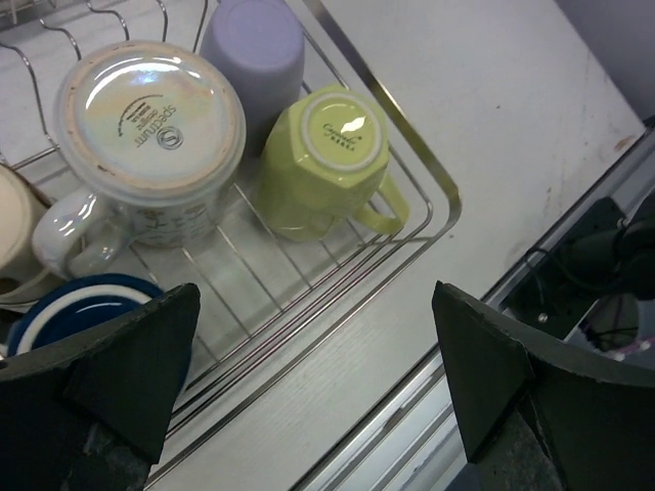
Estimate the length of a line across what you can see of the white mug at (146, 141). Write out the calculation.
True size ≈ 11.8 cm
Edges: (129, 243), (164, 44)
Size in pixels = sqrt((164 - 129)^2 + (243 - 44)^2) = 202 px
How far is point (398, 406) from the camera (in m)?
0.343
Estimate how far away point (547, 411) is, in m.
0.075
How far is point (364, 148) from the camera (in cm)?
22.9
